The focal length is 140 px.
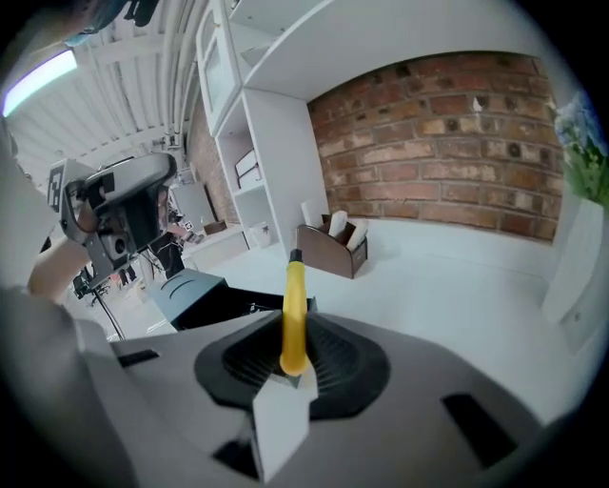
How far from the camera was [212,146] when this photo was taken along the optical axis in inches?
51.55

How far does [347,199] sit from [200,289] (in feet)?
1.818

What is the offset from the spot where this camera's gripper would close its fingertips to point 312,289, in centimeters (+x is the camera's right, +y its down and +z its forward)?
(4.5, 5.6, 21.9)

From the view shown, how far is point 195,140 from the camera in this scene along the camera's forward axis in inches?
69.05

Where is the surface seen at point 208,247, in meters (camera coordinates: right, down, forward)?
(-0.704, 0.038, 1.059)

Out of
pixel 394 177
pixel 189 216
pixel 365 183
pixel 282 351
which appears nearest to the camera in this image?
pixel 282 351

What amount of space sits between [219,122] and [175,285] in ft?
1.759

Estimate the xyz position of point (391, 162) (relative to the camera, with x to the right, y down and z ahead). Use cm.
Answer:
(28.8, -24.2, 35.5)

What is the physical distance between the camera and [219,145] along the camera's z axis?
0.454 meters

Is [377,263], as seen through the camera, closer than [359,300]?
No

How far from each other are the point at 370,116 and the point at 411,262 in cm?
44.2

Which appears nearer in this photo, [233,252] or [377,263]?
[377,263]

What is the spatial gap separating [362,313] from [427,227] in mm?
287

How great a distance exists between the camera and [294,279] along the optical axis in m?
0.130

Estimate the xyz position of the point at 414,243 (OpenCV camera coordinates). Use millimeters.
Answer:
(332, 2, 337)

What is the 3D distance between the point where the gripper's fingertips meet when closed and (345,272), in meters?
0.251

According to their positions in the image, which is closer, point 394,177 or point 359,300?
point 359,300

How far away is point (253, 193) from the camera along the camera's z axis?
0.584 meters

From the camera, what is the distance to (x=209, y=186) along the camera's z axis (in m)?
1.988

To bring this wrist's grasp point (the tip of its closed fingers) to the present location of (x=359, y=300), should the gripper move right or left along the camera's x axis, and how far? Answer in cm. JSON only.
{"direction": "right", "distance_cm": 13.2}

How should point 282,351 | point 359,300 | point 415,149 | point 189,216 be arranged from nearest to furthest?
point 282,351
point 359,300
point 415,149
point 189,216

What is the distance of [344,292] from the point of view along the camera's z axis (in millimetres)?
291

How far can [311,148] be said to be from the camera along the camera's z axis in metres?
0.413

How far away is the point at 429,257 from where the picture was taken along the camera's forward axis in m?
0.297

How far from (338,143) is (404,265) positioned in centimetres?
45.3

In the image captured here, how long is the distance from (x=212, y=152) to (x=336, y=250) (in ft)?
6.062

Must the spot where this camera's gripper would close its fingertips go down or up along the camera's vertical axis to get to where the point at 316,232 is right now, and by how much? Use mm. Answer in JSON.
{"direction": "up", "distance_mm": 78}
